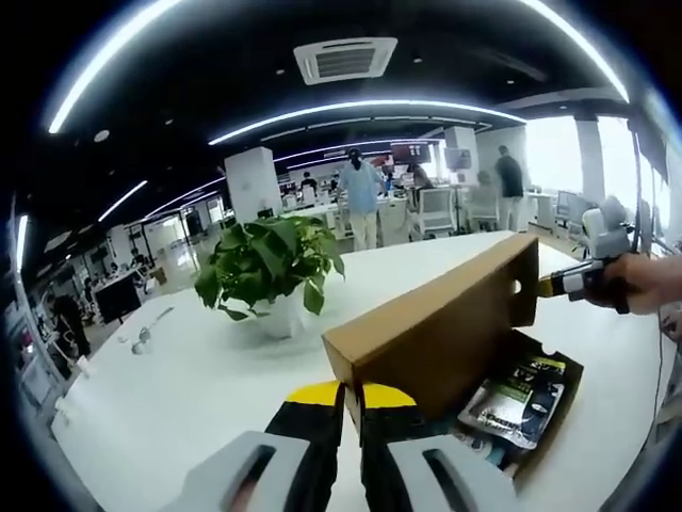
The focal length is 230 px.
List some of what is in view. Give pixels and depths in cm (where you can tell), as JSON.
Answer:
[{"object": "potted plant", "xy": [272, 268], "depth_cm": 37.9}, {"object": "raised cardboard lid", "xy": [437, 319]}, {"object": "soft packet", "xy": [517, 401], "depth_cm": 20.0}, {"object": "shoe box", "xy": [558, 412]}]

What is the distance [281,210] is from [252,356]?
5309mm

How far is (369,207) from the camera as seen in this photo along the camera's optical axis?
8.666ft

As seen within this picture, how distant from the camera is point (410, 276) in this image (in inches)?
29.07

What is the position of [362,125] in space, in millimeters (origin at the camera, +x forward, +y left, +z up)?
(4452, -275, 3629)

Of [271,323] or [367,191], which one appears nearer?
[271,323]

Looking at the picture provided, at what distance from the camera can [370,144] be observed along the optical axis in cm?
517.9

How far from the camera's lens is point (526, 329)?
1.279 ft

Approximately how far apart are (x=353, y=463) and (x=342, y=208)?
287.5 centimetres

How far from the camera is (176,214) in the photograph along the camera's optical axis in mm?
4239

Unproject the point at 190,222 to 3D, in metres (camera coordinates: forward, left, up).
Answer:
(4.498, 4.078, 1.409)

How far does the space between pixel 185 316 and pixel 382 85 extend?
3964 mm

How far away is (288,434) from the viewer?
6.1 cm

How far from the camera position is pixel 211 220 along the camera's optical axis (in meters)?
4.649

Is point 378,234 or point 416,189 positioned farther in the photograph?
point 378,234

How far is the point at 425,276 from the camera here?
71.9 cm

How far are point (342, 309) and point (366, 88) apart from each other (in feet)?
12.448

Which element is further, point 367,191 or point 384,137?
point 384,137
